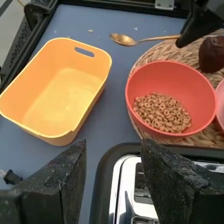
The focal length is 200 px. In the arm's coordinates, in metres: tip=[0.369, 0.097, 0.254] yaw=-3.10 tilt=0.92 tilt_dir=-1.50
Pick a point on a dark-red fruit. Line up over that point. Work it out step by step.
Dark-red fruit: pixel (215, 53)
Where the gripper would land: (114, 184)
Error right in the image ≈ 0.206 m
Error up in the image ≈ 0.264 m
Image right, in the arm's axes = (cos(yaw), sin(yaw)) = (cos(-3.10), sin(-3.10)) = (-0.999, -0.042)
Image up, in the arm's axes = (-sin(yaw), cos(yaw)) = (0.042, -0.999)
Move = error right × image right + error up × image up = 0.206 × (-0.999, -0.042) + 0.264 × (0.042, -0.999) = (-0.195, -0.272) m
Target = tip + move = (0.369, 0.097) + (-0.195, -0.272) = (0.174, -0.175) m
Length of the move = √((-0.195)² + (-0.272)²) = 0.335 m
Lined up before the move (within 0.02 m)? 0.335 ≥ 0.02, so no
